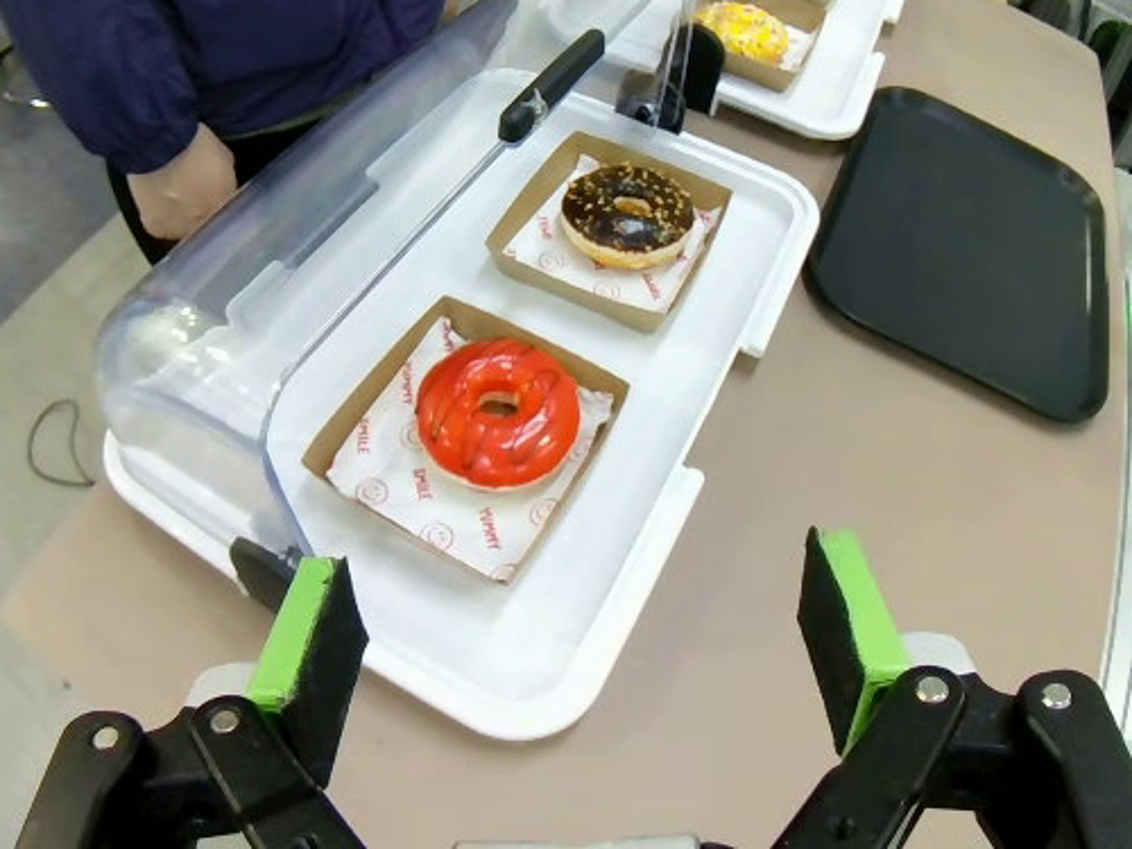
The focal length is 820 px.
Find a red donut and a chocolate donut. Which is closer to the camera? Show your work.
Red donut: at (499, 413), depth ≈ 46.2 cm
Chocolate donut: at (630, 216), depth ≈ 56.5 cm
Comparison: 46.2 < 56.5
Closer: red donut
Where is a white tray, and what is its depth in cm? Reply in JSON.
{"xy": [512, 657], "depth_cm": 39.7}
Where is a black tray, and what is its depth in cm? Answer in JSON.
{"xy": [961, 238], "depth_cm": 61.8}
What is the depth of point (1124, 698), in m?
0.51
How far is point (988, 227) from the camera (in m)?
0.63
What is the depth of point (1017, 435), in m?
0.51
